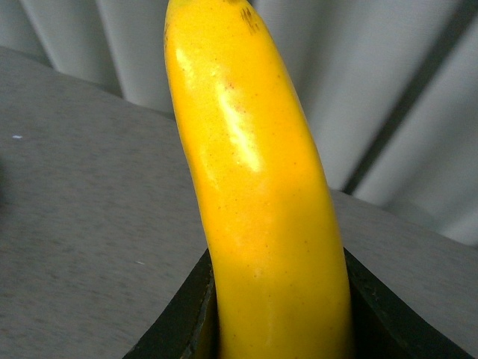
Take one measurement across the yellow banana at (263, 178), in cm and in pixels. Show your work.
True span ≈ 3.3 cm
Edge pixels: (196, 191), (322, 167)
Span in the image = √((322 − 196)² + (191 − 167)²) = 128 px
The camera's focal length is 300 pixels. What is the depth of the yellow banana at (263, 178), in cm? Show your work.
Distance from the camera = focal length × true span / span in the image = 300 × 3.3 / 128 = 7.7 cm
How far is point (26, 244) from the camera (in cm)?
31.4
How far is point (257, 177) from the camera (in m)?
0.070
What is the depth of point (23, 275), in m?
0.296
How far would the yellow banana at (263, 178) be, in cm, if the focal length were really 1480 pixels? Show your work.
Distance from the camera = focal length × true span / span in the image = 1480 × 3.3 / 128 = 38.2 cm
